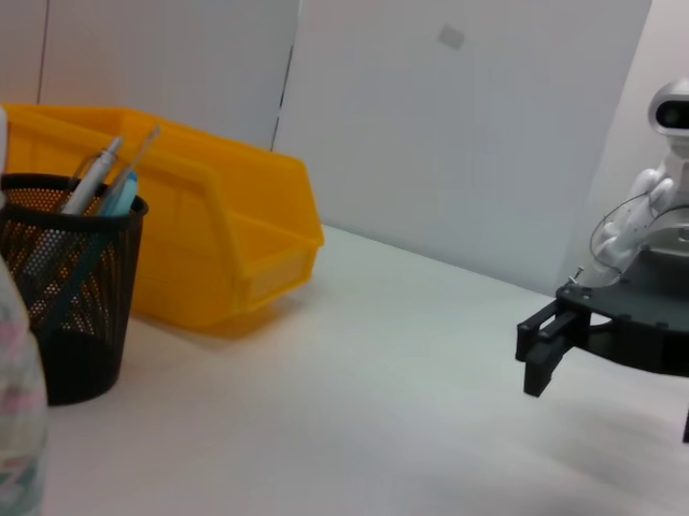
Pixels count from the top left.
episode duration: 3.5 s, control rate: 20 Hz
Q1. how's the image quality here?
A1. Bright but soft and slightly blurry

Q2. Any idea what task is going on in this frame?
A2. Not clear, nothing is being handled

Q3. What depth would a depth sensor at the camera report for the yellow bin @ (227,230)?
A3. 42.2 cm

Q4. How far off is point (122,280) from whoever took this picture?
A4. 35.1 cm

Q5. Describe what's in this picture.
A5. A white tabletop against a pale wall holds an orange-yellow plastic bin and a black mesh cup of pens, with a black and white mechanical device on the right and a blurry pale object at the left edge.

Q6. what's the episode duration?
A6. 3.5 s

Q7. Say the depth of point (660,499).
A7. 39.7 cm

